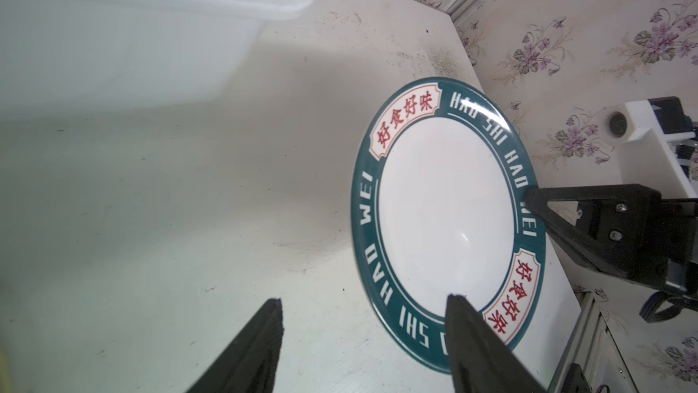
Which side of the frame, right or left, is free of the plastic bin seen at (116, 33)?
right
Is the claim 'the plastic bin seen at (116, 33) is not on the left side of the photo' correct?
no
